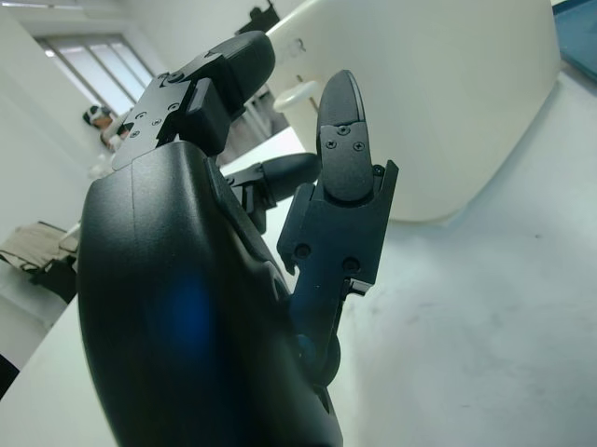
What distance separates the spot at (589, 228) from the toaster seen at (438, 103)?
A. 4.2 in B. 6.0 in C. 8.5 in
A. 4.2 in
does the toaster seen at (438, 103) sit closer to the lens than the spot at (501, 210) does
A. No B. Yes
B. Yes
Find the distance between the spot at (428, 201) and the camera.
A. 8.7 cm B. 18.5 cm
B. 18.5 cm
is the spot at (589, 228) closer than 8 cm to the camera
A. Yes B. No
B. No
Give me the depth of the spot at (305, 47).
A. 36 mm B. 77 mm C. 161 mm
C. 161 mm
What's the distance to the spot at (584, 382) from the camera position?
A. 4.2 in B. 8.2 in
A. 4.2 in
